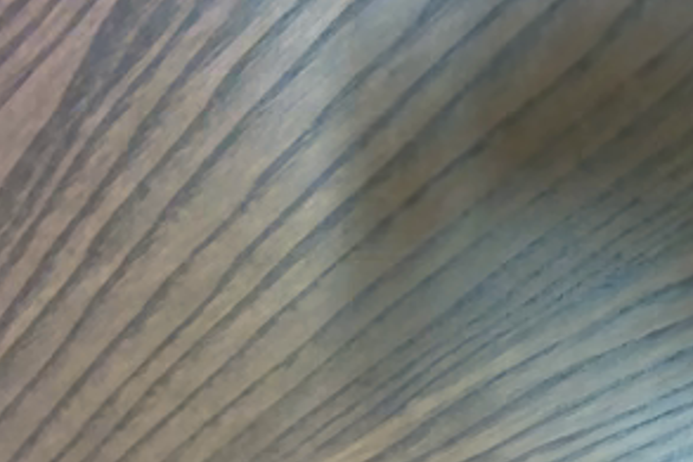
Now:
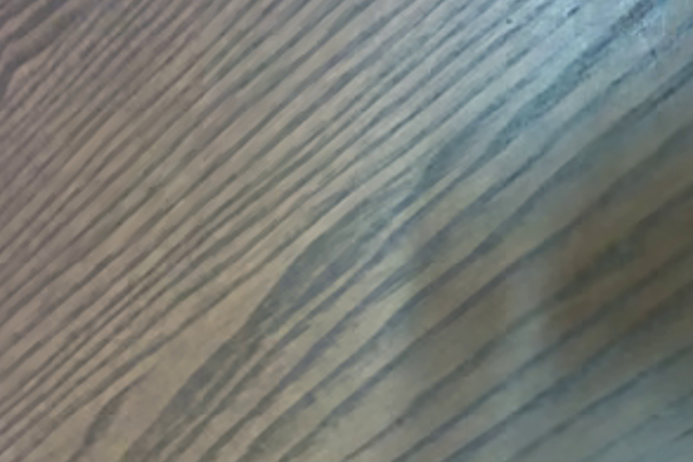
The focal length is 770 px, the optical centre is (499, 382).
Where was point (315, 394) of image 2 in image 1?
[148, 183]
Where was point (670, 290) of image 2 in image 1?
[512, 31]
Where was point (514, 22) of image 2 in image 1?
out of view
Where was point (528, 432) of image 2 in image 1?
[379, 207]
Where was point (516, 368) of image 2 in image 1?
[359, 135]
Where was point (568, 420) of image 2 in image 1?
[420, 190]
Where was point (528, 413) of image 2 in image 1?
[377, 185]
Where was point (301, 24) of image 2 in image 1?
out of view
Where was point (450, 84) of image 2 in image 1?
out of view
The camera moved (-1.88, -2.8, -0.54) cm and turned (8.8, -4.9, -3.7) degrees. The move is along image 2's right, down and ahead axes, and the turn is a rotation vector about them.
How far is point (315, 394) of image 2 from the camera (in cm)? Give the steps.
In image 1: (148, 183)
Lens distortion: small
With the camera's turn undone = (148, 183) rotated by (-8.8, 4.9, 3.7) degrees = (242, 291)
Shift in y = 291 - 394 = -103 px
Pixels from centre = 291 - 382 = -91 px
Depth = (focal length * move down - pixels from centre * move ahead) / shift = (770 * (-2.8) - (-91) * (-0.54)) / (-103) = (-2156 - 49.14) / (-103) = -2205.14 / (-103) = 21.4 cm
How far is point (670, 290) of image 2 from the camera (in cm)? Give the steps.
In image 1: (512, 31)
Lens distortion: small
With the camera's turn undone = (512, 31) rotated by (-8.8, 4.9, 3.7) degrees = (594, 167)
Shift in y = 167 - 290 = -123 px
Pixels from centre = 167 - 382 = -215 px
Depth = (focal length * move down - pixels from centre * move ahead) / shift = (770 * (-2.8) - (-215) * (-0.54)) / (-123) = (-2156 - 116.1) / (-123) = -2272.1 / (-123) = 18.5 cm
